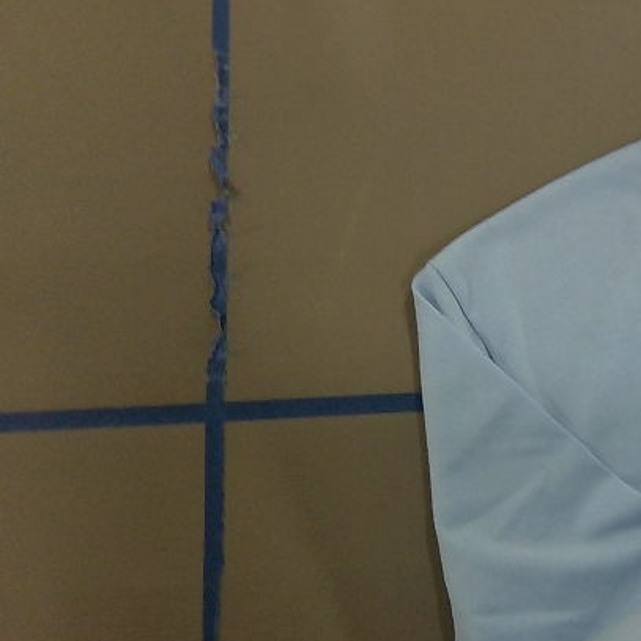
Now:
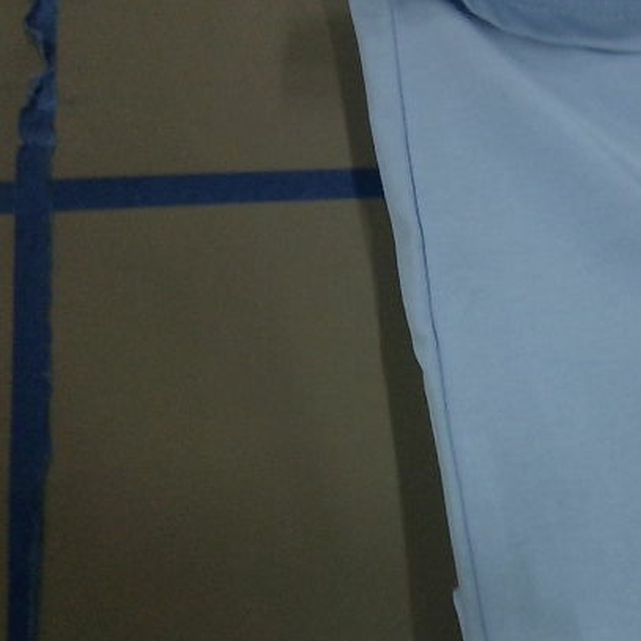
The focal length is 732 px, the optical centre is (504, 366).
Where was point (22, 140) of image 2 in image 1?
[209, 378]
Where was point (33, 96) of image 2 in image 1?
[215, 351]
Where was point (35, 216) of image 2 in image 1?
[216, 423]
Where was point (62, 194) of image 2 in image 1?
[230, 410]
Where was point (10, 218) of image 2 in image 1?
[202, 425]
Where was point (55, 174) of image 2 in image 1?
[227, 398]
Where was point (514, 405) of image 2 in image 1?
[477, 541]
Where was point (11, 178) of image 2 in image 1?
[203, 401]
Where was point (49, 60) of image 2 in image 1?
[224, 329]
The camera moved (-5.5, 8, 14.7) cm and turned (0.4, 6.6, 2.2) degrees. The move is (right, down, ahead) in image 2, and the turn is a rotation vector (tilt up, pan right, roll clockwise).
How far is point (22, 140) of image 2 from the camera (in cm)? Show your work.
Match in image 1: (209, 378)
Lens distortion: small
Corrected for the turn = (209, 378) rotated by (-0.4, -6.6, -2.2) degrees = (107, 398)
Shift in y = 398 - 140 = 258 px
Pixels from centre = 398 - 366 = 32 px
Depth = (focal length × move down - pixels from centre × move ahead) / shift = (732 × 8 - 32 × 14.7) / 258 = (5856 - 470.4) / 258 = 5385.6 / 258 = 20.9 cm
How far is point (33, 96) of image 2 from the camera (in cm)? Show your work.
Match in image 1: (215, 351)
Lens distortion: small
Corrected for the turn = (215, 351) rotated by (-0.4, -6.6, -2.2) degrees = (112, 369)
Shift in y = 369 - 96 = 273 px
Pixels from centre = 369 - 366 = 3 px
Depth = (focal length × move down - pixels from centre × move ahead) / shift = (732 × 8 - 3 × 14.7) / 273 = (5856 - 44.1) / 273 = 5811.9 / 273 = 21.3 cm
